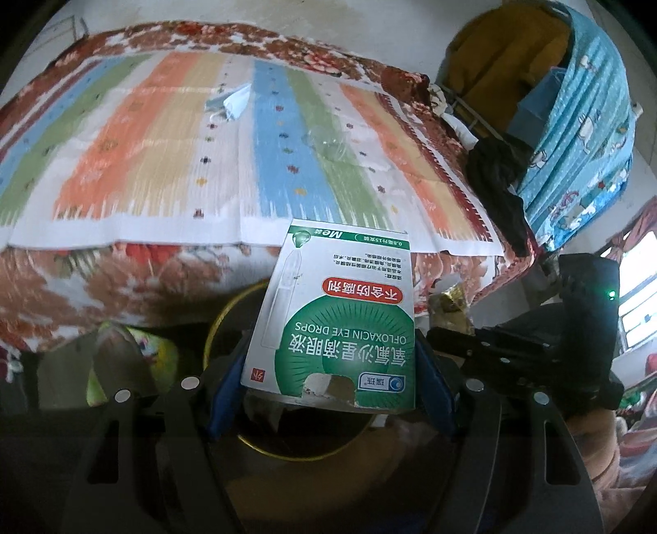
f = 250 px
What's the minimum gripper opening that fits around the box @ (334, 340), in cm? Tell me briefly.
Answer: Approximately 6.8 cm.
